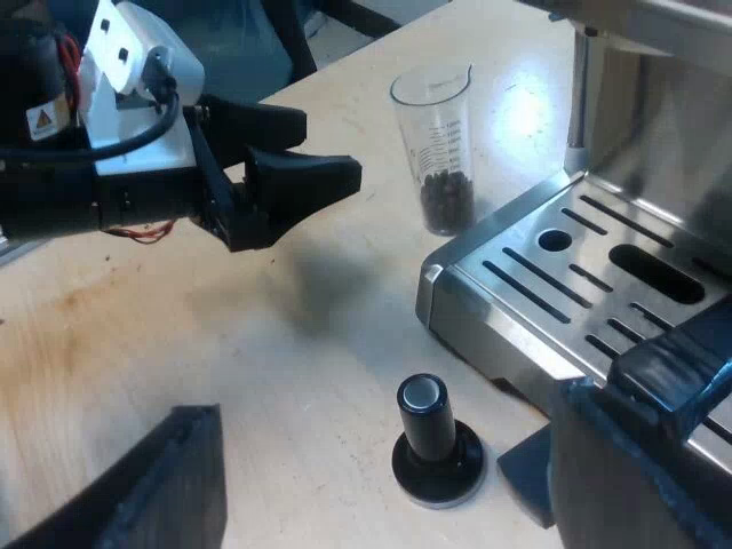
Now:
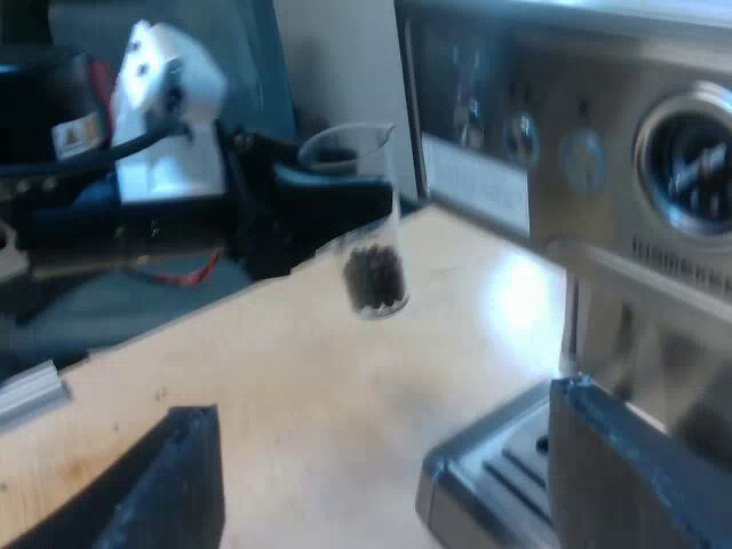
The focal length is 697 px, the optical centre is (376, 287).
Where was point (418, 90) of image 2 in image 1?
out of view
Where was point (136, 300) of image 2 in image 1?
hidden
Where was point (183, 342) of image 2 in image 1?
hidden
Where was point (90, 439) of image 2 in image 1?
[83, 270]
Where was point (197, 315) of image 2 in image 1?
hidden
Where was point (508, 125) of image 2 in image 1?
out of view
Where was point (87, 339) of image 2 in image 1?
hidden
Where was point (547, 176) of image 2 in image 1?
out of view
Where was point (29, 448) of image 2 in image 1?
[21, 283]
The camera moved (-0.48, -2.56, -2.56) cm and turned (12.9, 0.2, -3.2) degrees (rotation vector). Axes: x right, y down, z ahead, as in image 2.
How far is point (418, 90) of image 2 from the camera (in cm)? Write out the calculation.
Match in image 1: out of view, so can't triangulate
Depth ≈ 30.0 cm
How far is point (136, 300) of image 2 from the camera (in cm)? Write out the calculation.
Match in image 1: hidden, so can't triangulate
Depth ≈ 124.2 cm
